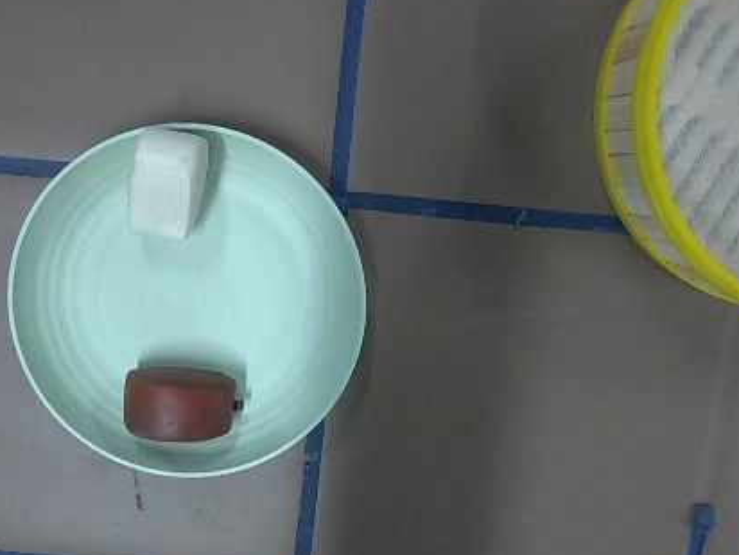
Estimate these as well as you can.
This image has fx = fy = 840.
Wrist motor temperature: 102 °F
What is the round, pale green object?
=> It is a plate with a raised rim.
How distant is the point at column 173, row 185 from the point at column 183, row 405? Measure in centimeters.
=> 11.9 cm
What's the camera depth reading for the point at column 183, row 405? Measure in centimeters.
=> 45.3 cm
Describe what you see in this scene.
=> A pale green round plate holding a white blocky object and a reddish-brown object sits on a grey surface marked with blue tape. Part of a round, yellow-rimmed container with a white and blue patterned inside shows at the upper right.
I need the actual distance from the plate at column 262, row 282 to pixel column 31, row 202, not the on-screen one. Measure in centimeters.
=> 14.1 cm
Looking at this photo, what's the depth of the plate at column 262, row 282? Measure in centimeters.
=> 48.7 cm
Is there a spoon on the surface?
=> No, there isn't one.
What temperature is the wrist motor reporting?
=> The wrist motor is reporting 102 °F.
